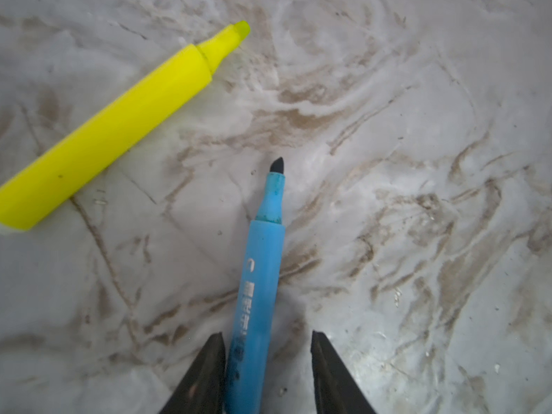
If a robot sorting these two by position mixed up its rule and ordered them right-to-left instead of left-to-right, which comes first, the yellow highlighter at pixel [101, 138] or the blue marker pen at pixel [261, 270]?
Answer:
The blue marker pen
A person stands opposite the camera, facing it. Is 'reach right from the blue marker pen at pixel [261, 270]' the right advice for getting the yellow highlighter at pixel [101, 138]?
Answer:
Yes
